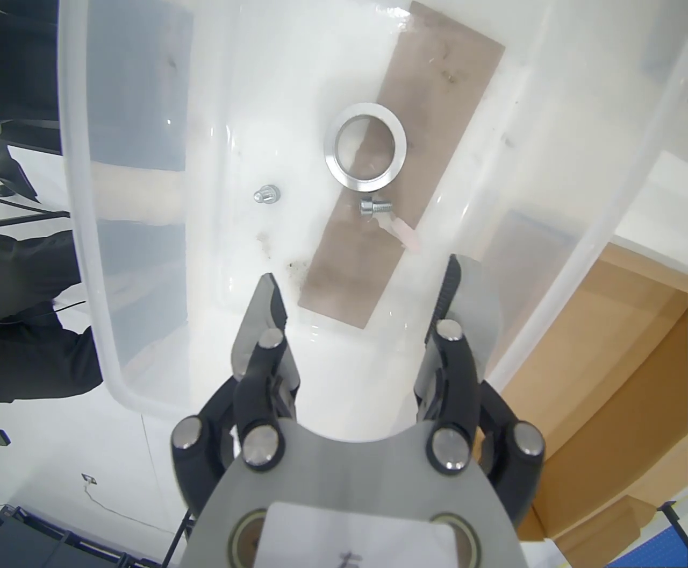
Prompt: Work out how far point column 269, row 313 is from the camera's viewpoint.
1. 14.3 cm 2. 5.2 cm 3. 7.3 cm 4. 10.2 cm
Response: 4.

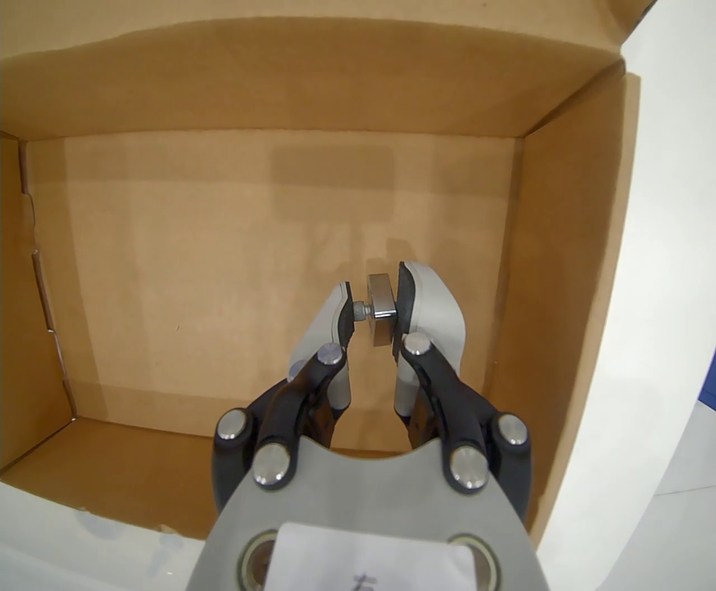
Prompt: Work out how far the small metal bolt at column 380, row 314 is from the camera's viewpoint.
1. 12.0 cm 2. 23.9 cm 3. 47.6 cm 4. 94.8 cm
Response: 1.

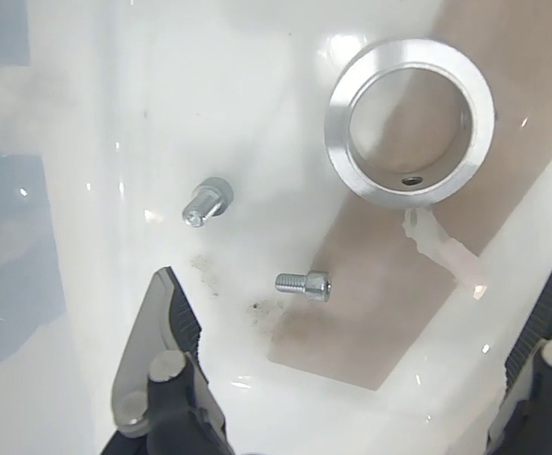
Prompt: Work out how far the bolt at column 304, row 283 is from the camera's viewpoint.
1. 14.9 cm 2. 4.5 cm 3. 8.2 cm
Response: 1.

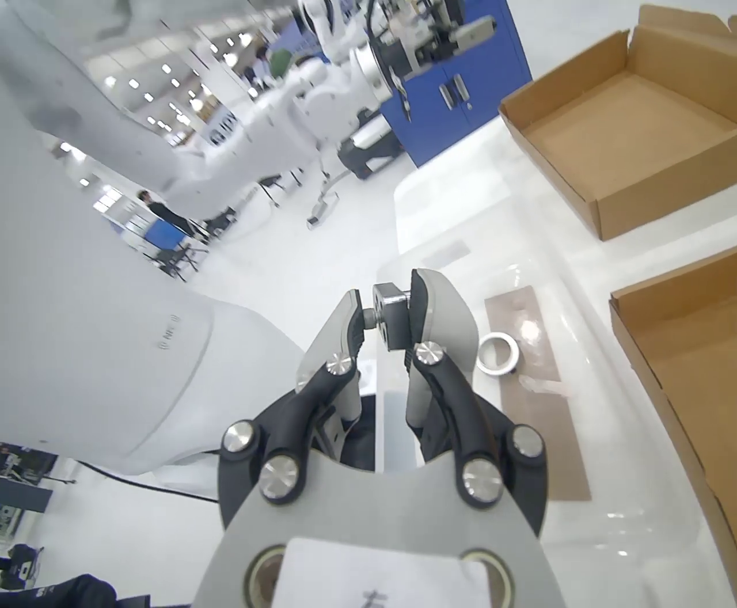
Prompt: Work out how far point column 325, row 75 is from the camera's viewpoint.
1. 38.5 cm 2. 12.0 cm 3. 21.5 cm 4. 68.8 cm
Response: 1.

